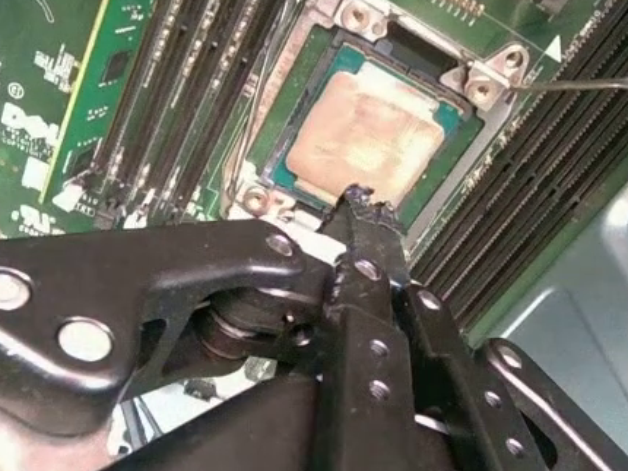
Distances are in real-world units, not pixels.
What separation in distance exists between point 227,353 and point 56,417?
0.045m

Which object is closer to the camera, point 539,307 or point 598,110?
point 598,110

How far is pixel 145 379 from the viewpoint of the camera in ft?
0.318

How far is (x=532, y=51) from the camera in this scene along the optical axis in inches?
7.25

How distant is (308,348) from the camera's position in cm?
10.2

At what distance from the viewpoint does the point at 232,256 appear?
102 mm

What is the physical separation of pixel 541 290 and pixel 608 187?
0.150 ft

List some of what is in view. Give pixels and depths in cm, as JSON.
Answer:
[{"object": "cpu", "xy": [365, 136], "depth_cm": 19.2}]

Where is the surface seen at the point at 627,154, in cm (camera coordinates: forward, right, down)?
(20.0, 10.9, -2.8)

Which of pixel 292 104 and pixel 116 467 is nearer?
pixel 116 467

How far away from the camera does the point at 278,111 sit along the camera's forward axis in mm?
196

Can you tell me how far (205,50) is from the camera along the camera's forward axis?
18.5 centimetres

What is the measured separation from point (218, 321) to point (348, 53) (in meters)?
0.108

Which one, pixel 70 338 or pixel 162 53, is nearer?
pixel 70 338

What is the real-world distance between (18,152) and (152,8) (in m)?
0.076

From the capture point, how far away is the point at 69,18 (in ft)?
0.602

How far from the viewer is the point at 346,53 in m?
0.182

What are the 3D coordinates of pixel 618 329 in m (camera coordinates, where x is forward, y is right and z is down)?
(0.183, 0.098, 0.030)
